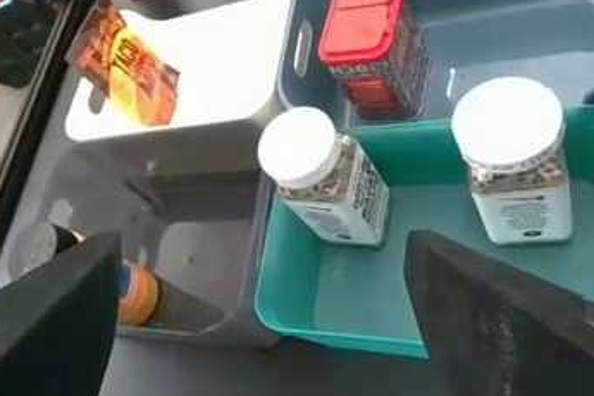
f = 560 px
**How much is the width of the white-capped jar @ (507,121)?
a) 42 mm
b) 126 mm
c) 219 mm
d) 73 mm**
a

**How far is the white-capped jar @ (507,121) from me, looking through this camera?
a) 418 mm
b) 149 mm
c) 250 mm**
c

